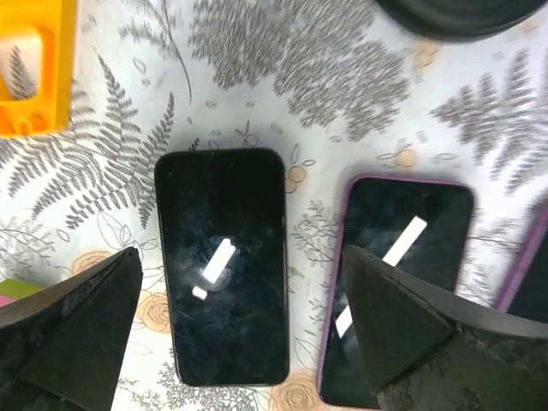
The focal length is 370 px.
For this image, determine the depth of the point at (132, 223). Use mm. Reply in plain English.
Approximately 212mm.

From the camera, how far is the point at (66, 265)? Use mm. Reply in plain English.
215mm, roughly.

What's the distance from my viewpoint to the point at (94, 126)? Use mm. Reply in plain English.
About 200mm from the camera.

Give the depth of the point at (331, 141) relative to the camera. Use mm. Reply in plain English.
208mm or so.

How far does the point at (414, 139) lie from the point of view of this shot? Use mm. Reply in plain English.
It's roughly 210mm from the lens.

